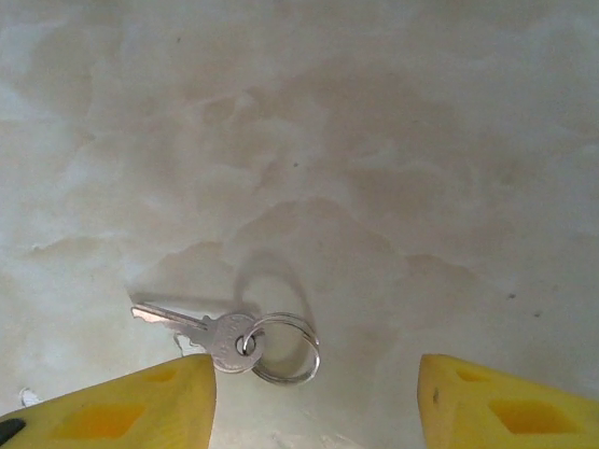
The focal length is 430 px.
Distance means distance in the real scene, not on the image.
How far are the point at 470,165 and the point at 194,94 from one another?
78mm

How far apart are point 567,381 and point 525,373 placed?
0.011m

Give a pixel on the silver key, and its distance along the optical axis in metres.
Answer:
[191, 325], 0.122 metres

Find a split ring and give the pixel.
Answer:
[284,348]

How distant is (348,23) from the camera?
0.114 meters

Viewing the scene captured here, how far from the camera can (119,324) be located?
12.4cm

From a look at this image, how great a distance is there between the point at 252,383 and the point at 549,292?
8.4cm

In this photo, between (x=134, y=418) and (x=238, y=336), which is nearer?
(x=134, y=418)

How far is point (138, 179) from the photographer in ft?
0.402

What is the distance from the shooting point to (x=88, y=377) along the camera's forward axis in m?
0.126

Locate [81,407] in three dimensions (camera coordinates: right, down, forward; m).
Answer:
(-0.035, 0.030, 0.070)

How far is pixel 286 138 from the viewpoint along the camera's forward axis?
117 mm

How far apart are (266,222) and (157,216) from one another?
3.2cm

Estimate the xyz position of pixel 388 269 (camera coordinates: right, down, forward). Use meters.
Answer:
(0.024, 0.012, 0.114)

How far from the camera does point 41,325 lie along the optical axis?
0.419 feet

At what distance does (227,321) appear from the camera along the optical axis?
0.120 meters

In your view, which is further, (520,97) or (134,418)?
(520,97)

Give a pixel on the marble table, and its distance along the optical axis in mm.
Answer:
[401, 114], 113 mm

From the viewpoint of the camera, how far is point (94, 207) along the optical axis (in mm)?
124
